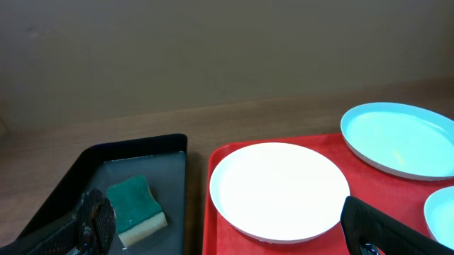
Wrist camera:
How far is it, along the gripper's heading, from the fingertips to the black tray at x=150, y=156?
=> About 289 mm, forward only.
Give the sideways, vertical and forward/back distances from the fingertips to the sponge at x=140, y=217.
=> Go 103 mm to the left, 143 mm down and 127 mm forward.
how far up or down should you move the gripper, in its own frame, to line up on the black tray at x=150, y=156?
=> For the arm to point straight at the black tray at x=150, y=156, its up/down shift in the gripper's frame is 164 mm down.
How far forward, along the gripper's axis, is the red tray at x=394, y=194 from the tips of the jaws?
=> That'd be 163 mm.
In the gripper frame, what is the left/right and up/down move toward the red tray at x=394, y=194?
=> Aligning the claw with the red tray at x=394, y=194 in the end effector's frame takes 222 mm to the right and 140 mm down.
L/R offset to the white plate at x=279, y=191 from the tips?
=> About 74 mm to the right, I think.
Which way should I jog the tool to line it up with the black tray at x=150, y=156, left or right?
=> For the black tray at x=150, y=156, it's left.
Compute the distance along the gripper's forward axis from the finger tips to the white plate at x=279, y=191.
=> About 181 mm, forward only.
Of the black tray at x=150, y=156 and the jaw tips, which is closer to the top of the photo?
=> The black tray at x=150, y=156 is nearer the top of the photo than the jaw tips.
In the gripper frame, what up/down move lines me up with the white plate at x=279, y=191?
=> For the arm to point straight at the white plate at x=279, y=191, its up/down shift in the gripper's own frame is 151 mm down.
